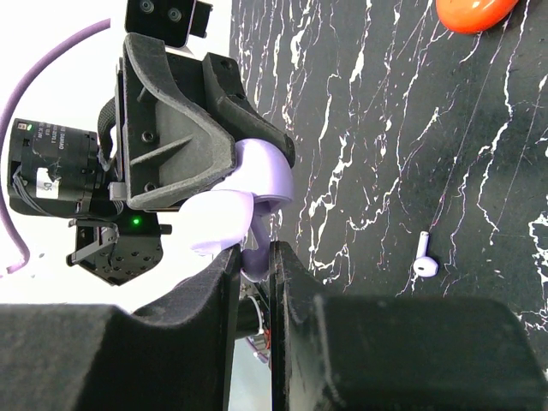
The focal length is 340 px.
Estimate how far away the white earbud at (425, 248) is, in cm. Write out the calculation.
True size ≈ 3.3 cm
Edge pixels: (425, 232), (425, 276)
Size in pixels = 276 - 232 = 44 px
Distance from the camera = focal length * true size / size in pixels = 340 * 3.3 / 44 = 25.5 cm
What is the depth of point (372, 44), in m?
0.289
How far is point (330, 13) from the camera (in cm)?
33.7
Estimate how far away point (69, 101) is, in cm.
57.5
